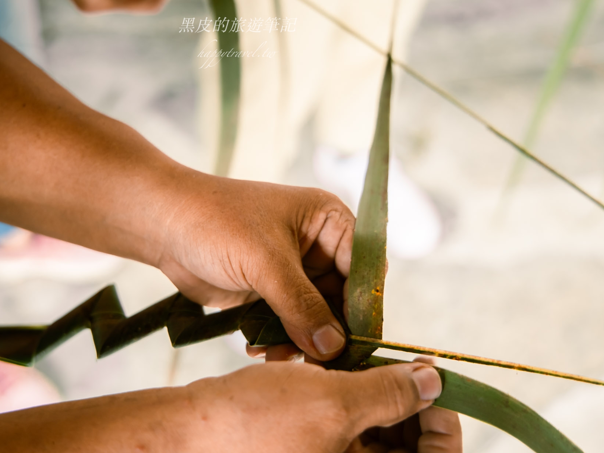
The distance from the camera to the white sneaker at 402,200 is 82.5cm.
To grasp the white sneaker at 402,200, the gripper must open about 9.7cm.
